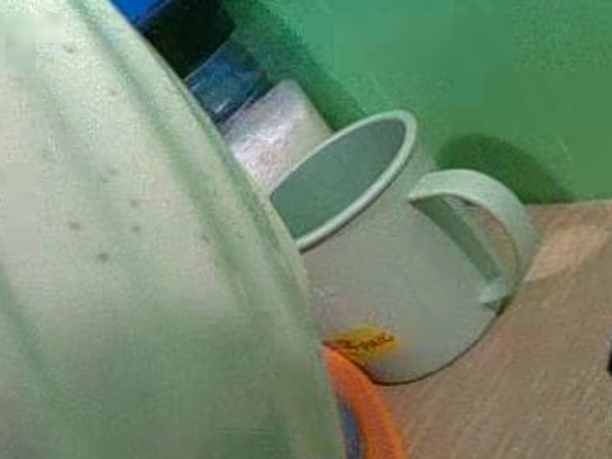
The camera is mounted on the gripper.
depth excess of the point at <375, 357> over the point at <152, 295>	8.6 in.
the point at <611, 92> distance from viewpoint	10.1 in.
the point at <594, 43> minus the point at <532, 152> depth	-2.2 in.
